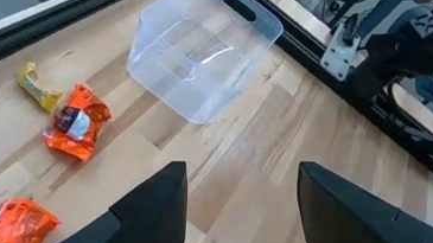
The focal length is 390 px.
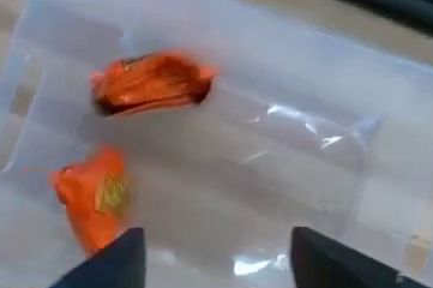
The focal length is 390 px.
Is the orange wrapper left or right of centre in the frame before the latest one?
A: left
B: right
A
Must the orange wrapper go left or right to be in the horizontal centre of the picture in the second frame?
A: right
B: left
A
